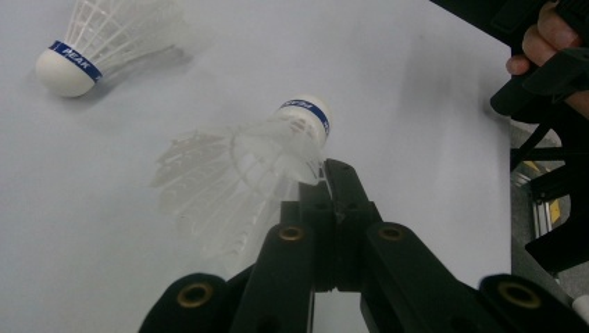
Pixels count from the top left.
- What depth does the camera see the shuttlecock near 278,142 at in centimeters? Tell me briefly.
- The shuttlecock near 278,142 is at a depth of 10.4 centimetres.
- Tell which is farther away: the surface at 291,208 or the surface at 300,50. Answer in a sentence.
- Measured from the camera, the farther of the surface at 291,208 and the surface at 300,50 is the surface at 300,50.
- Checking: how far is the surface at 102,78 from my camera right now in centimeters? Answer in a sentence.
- The distance between the lens and the surface at 102,78 is 18.4 centimetres.
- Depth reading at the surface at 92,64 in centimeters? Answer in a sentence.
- Looking through the camera, the surface at 92,64 is about 16.2 centimetres away.
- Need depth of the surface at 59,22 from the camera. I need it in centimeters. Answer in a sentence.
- The camera's distance to the surface at 59,22 comes out to 19.4 centimetres.
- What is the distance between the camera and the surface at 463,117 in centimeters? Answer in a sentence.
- From where the picture was taken, the surface at 463,117 is about 27.1 centimetres away.
